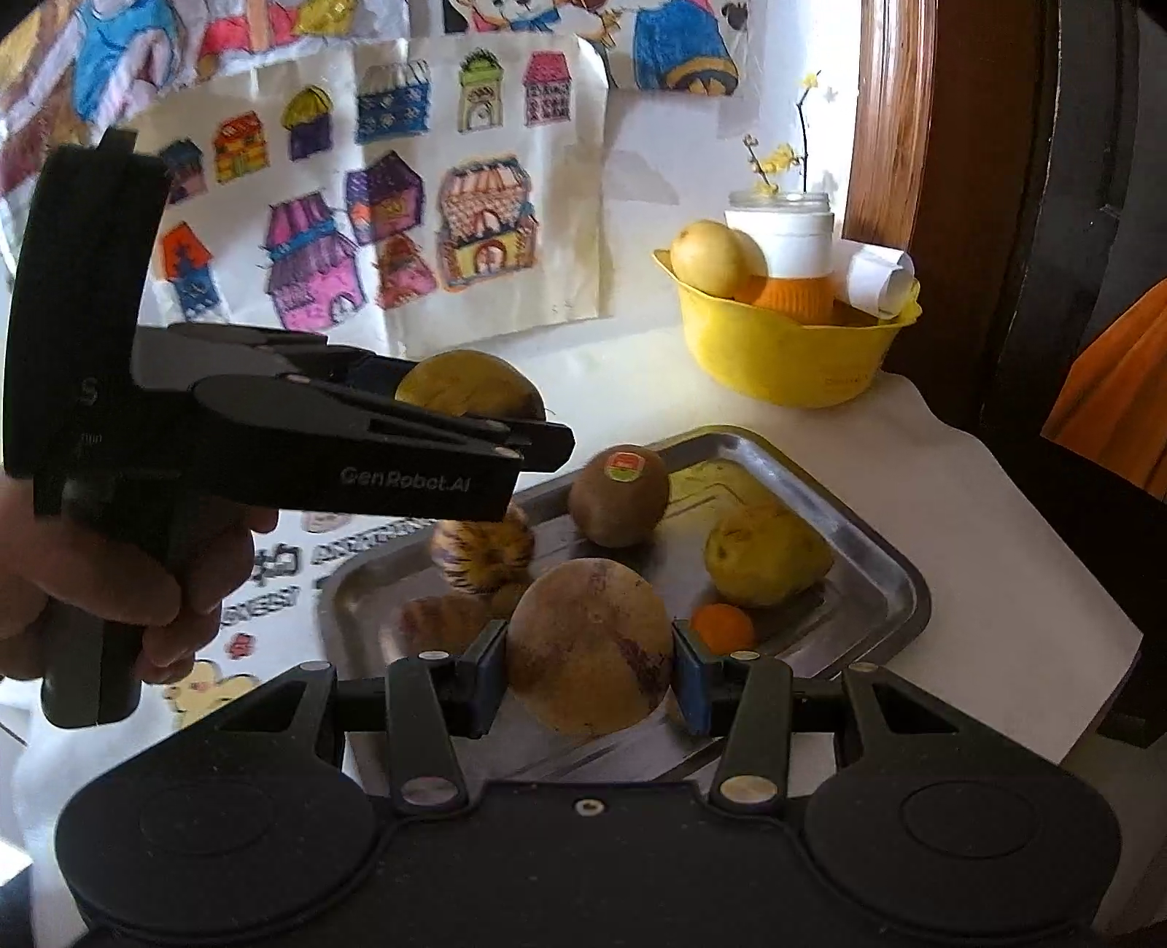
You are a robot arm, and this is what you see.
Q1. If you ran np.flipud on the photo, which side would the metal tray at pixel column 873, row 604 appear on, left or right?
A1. right

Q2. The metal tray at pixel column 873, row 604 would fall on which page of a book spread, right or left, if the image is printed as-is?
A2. right

